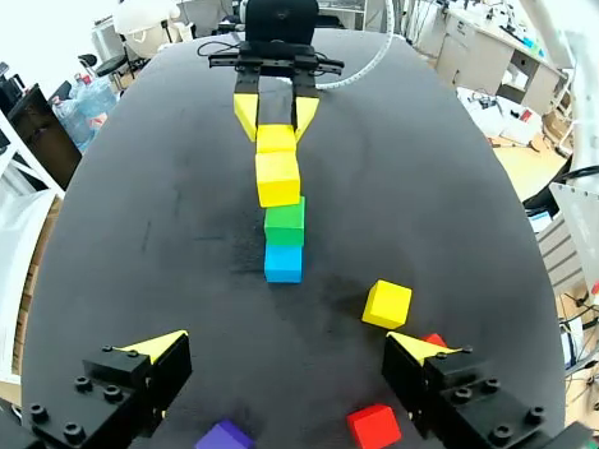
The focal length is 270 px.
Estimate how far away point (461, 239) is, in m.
0.256
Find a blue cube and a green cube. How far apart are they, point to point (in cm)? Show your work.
Blue cube: at (282, 260), depth ≈ 21.8 cm
Green cube: at (282, 220), depth ≈ 20.3 cm
Gap across the image ≈ 3.2 cm
Depth gap = 21.8 − 20.3 = 1.5 cm
Straight-line distance = √(gap across the image² + depth gap²) = √(3.2² + 1.5²) = 3.5 cm
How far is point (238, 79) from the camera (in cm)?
21.0
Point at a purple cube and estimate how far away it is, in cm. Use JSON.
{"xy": [224, 445], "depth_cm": 14.9}
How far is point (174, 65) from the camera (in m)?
0.486
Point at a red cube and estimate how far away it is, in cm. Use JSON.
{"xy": [373, 426], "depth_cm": 15.3}
